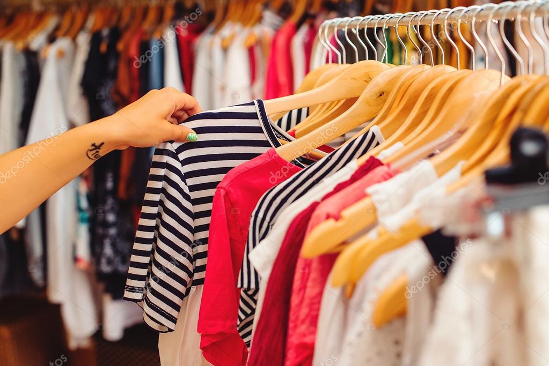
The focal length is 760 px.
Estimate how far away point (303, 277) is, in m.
0.781
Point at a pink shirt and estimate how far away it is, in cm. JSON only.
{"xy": [350, 195], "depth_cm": 78.7}
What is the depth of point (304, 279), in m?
0.781
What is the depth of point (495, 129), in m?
0.776
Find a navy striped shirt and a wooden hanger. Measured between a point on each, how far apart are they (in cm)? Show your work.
Navy striped shirt: at (190, 204), depth: about 94.6 cm
Wooden hanger: at (474, 132), depth: about 79.3 cm
Difference in the image plane: about 32.3 cm
Depth difference = 94.6 - 79.3 = 15.3 cm
Total distance = sqrt(difference in the image plane^2 + depth difference^2) = sqrt(32.3^2 + 15.3^2) = 35.7 cm
